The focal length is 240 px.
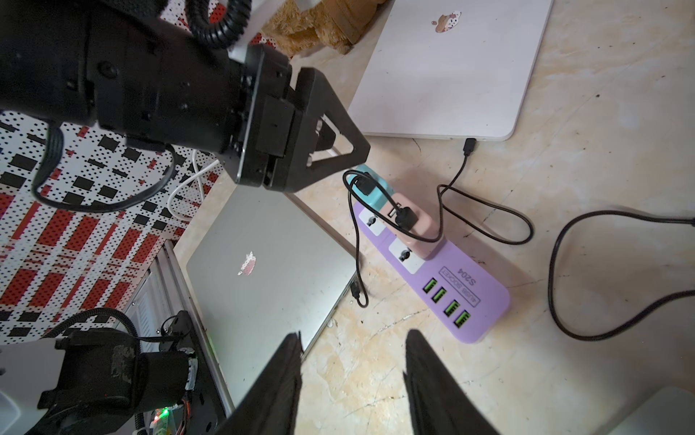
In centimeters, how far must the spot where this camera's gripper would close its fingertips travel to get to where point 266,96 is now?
11.5

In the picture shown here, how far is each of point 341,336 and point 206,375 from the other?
215 mm

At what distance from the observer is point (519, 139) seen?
0.228m

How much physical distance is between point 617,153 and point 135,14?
1.022ft

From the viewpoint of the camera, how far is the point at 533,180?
0.211m

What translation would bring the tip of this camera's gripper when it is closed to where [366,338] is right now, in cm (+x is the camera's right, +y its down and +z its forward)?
(1.7, 6.3, 14.5)

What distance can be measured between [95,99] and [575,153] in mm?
312

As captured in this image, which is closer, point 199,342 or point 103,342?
point 103,342

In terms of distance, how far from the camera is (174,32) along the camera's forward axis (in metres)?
0.118

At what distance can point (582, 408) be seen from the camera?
153 mm

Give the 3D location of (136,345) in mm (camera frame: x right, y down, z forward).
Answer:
(-254, 146, 291)

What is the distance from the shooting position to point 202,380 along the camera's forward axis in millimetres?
327

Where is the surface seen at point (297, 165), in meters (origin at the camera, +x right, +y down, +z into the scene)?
(-0.031, -0.027, 0.145)

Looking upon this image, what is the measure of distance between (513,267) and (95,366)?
1.347 feet

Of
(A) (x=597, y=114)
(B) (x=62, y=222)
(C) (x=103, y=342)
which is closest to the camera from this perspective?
(A) (x=597, y=114)

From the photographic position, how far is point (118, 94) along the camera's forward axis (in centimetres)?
10.6

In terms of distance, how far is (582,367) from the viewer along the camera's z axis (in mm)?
159

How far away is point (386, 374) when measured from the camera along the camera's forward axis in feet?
0.719

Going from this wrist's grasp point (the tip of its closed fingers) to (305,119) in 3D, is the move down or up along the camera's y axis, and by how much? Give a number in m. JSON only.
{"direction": "up", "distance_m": 0.101}

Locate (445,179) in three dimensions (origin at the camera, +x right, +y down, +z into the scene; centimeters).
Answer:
(10.1, -3.4, 25.4)

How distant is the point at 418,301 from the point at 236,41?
0.223m

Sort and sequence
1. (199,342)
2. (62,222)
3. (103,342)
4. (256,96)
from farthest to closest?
1. (62,222)
2. (199,342)
3. (103,342)
4. (256,96)

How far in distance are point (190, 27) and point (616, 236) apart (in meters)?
0.290

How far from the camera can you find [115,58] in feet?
0.335

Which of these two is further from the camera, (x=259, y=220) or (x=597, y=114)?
(x=259, y=220)

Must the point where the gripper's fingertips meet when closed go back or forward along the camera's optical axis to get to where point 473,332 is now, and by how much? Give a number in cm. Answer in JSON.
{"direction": "forward", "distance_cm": 7.5}

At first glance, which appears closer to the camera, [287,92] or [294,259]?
[287,92]
